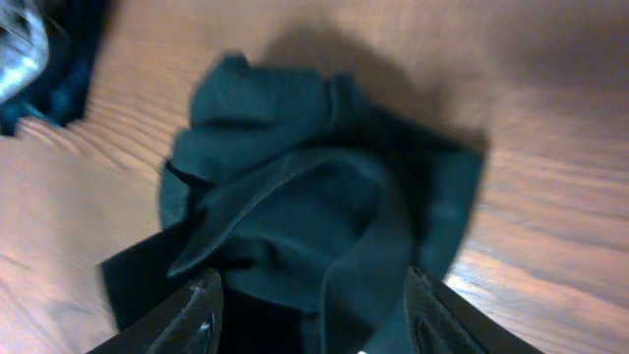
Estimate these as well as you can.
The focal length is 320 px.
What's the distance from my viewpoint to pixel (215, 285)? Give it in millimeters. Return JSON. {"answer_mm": 88}
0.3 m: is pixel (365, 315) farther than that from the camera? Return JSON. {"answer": false}
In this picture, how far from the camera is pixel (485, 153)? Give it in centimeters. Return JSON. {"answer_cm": 19}
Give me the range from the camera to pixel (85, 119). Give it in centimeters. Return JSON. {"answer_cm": 38}
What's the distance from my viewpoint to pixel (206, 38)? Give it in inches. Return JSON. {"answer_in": 11}
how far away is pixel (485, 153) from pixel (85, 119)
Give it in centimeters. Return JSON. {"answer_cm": 42}
